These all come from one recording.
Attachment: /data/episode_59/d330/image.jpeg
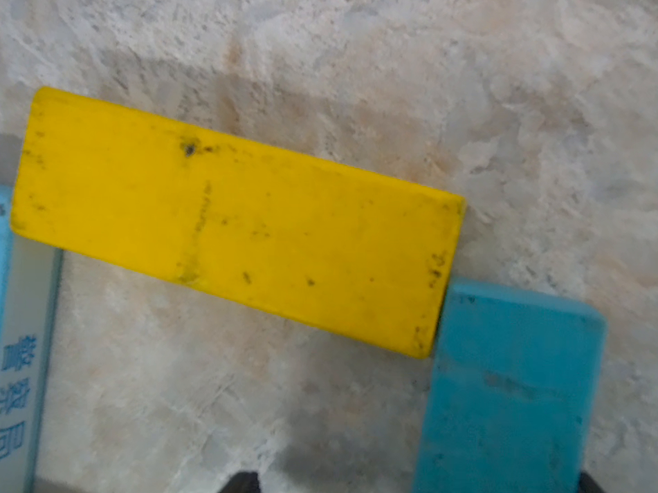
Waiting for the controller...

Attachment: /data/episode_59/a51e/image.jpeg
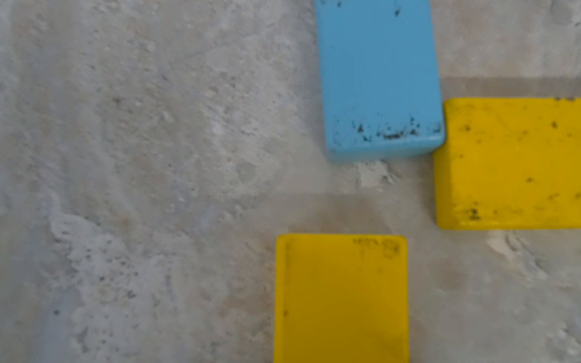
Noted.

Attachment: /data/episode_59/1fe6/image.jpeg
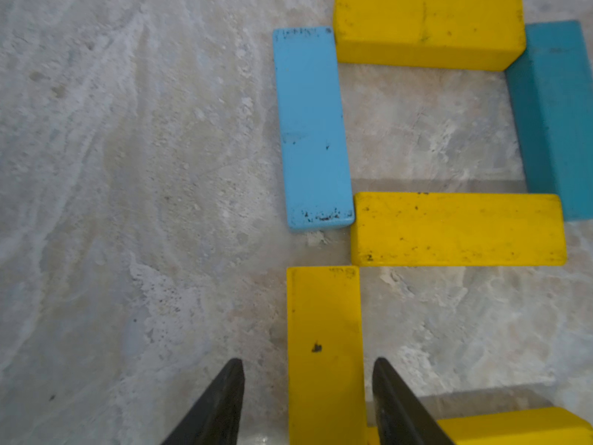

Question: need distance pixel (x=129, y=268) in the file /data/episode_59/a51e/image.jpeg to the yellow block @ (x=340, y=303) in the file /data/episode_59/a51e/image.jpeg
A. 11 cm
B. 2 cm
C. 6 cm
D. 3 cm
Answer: C. 6 cm

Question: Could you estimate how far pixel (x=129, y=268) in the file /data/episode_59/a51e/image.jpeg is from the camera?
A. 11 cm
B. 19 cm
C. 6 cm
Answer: A. 11 cm

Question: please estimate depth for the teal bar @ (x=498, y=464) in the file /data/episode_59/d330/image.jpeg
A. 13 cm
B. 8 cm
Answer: B. 8 cm

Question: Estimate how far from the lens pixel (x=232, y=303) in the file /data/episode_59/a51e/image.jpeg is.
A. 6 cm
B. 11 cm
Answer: B. 11 cm

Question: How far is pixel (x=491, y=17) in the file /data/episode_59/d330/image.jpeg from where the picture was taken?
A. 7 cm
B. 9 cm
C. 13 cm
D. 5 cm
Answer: B. 9 cm

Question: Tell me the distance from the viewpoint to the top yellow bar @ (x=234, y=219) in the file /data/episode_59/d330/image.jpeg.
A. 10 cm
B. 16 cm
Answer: A. 10 cm

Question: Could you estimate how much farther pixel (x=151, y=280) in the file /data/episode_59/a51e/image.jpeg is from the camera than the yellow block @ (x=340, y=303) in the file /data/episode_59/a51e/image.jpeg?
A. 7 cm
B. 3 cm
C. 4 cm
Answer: B. 3 cm

